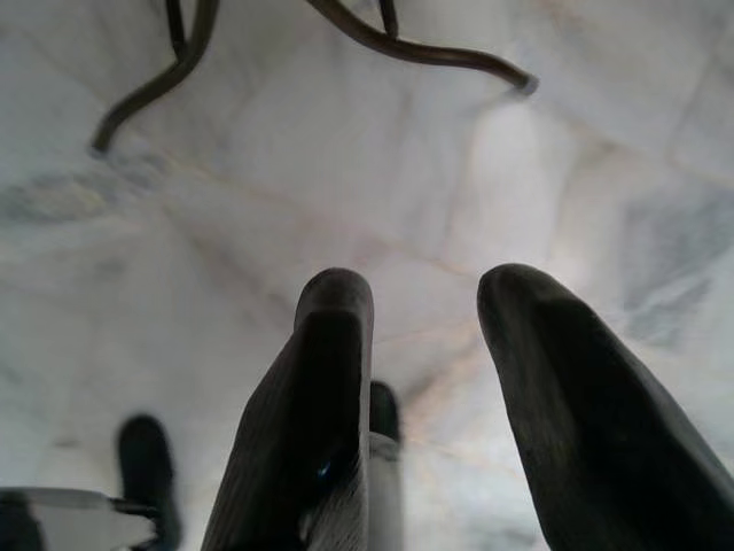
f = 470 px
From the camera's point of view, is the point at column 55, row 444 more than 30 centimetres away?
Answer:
Yes.
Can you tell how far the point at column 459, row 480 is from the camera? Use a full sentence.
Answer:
The range from the camera to the point at column 459, row 480 is 63.8 centimetres.
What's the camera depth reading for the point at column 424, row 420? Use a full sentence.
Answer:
From where the picture was taken, the point at column 424, row 420 is about 64.5 centimetres away.
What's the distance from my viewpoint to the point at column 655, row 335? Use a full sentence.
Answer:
The point at column 655, row 335 sits 65.1 centimetres from the camera.
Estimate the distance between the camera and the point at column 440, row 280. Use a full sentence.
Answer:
The distance between the camera and the point at column 440, row 280 comes out to 66.1 centimetres.
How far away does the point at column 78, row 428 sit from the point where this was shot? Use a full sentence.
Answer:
The point at column 78, row 428 is at a depth of 66.3 centimetres.
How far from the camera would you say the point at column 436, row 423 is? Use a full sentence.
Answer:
The image puts the point at column 436, row 423 at a depth of 64.4 centimetres.
